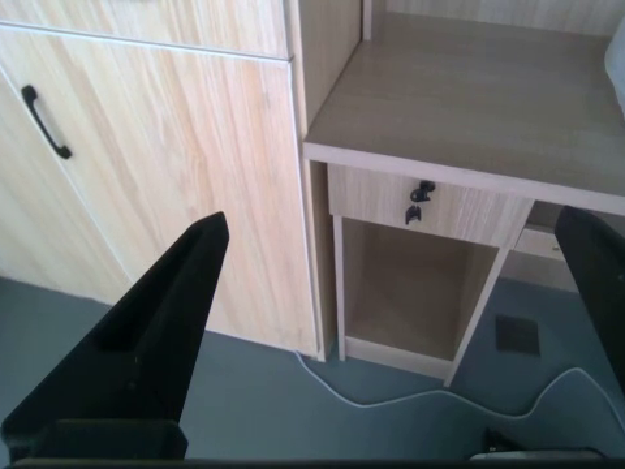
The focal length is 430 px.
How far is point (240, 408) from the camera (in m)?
1.042
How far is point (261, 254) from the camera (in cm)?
79.3
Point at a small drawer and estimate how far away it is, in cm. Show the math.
Position in the image: (475, 215)
Opposite edges: (330, 188), (522, 224)
Apparent size = √((522 − 330)² + (224 − 188)²) = 195 px
Real size ≈ 28.5 cm
Depth = focal length × real size ÷ apparent size = 430 × 28.5 ÷ 195 = 62.8 cm
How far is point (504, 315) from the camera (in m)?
1.189
